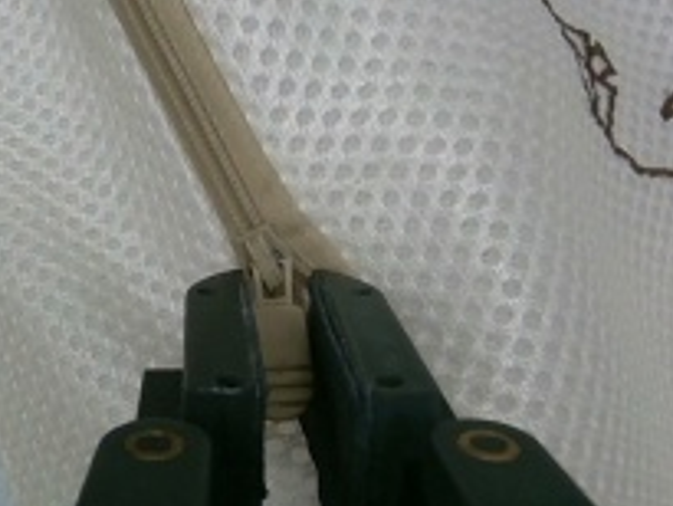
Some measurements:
<question>please estimate depth for the zipper at pixel 178,60</question>
<answer>9.8 centimetres</answer>
<question>Given pixel 24,18 and pixel 622,60, return the one farther from the camera.</question>
<answer>pixel 622,60</answer>
<question>Pixel 109,198: more than 5 centimetres from the lens or not? Yes or no?</question>
<answer>yes</answer>
<question>Give me the range from the camera to pixel 159,100.</question>
<answer>10.3 centimetres</answer>
<question>If I drew a straight line from the zipper at pixel 178,60 to pixel 109,198, how long would it be?</question>
<answer>2.9 centimetres</answer>
